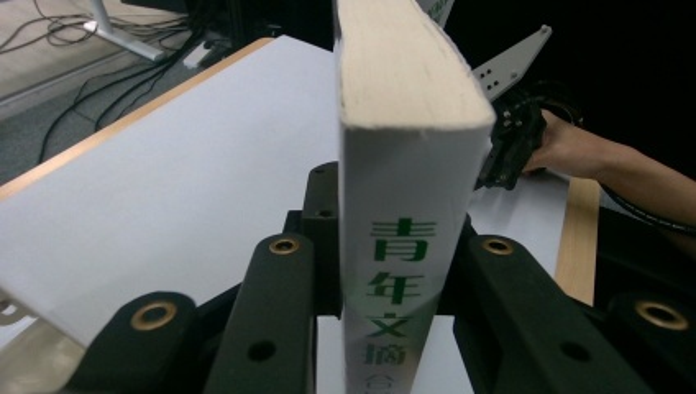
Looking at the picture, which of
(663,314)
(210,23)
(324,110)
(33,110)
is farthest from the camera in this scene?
(210,23)

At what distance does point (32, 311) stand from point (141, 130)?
0.764 feet

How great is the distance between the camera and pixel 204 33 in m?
1.90

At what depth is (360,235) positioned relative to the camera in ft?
0.21

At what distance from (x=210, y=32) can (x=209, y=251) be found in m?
1.93

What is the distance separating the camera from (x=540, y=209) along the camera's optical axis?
41.2 cm

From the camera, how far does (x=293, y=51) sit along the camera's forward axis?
0.59m

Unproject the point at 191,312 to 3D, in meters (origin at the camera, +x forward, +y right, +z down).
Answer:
(0.058, -0.026, 0.019)

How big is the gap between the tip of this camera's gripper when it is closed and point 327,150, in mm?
337

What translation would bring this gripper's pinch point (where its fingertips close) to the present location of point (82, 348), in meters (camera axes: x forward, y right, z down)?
(0.156, -0.210, 0.113)

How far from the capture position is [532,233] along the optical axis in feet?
1.27

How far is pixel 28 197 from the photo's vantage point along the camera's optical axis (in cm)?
35.2

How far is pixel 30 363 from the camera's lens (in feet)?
0.84

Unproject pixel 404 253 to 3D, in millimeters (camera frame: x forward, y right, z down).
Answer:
(66, 11, 10)

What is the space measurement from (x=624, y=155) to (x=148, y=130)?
0.55 m

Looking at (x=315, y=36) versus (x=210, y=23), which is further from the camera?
(x=210, y=23)

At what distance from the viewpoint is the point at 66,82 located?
1.54m

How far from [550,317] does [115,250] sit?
1.193ft

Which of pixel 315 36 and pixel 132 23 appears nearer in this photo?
pixel 315 36

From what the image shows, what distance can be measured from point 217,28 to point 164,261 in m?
1.89

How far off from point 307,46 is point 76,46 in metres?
1.75

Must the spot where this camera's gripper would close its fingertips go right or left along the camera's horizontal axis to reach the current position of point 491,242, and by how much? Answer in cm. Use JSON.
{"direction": "right", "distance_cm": 2.1}

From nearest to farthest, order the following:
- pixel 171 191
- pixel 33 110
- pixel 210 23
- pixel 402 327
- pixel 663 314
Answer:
pixel 663 314
pixel 402 327
pixel 171 191
pixel 33 110
pixel 210 23

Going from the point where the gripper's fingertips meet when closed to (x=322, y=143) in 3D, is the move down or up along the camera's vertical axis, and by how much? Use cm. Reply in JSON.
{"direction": "up", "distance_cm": 6.9}

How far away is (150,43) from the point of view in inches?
70.88

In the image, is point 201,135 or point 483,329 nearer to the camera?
point 483,329

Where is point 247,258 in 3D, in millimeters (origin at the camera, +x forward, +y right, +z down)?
(332, -93, 58)
